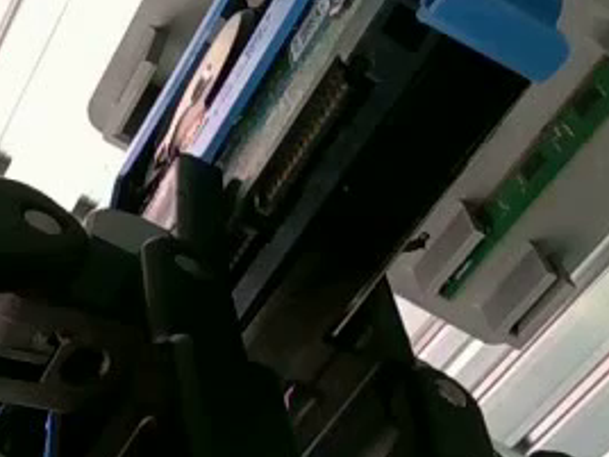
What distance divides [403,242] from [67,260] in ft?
0.17

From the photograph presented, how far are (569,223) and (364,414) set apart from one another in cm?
26.8

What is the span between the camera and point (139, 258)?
0.12 meters

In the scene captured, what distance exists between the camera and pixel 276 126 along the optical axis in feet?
0.48

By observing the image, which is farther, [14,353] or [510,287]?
[510,287]

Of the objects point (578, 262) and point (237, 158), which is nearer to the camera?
point (237, 158)

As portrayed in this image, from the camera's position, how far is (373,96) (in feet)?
0.43

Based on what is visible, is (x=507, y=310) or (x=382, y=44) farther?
(x=507, y=310)

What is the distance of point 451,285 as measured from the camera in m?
0.36

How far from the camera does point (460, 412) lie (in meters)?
0.12

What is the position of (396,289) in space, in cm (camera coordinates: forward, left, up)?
(39.0, -3.8, -2.7)

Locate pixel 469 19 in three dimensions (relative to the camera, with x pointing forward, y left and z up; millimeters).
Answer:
(119, -20, 26)

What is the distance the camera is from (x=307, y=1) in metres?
0.16

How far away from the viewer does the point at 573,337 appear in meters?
0.41

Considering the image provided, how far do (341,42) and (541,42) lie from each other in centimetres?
2.9

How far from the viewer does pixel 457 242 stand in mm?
359

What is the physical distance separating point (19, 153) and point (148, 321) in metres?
0.27
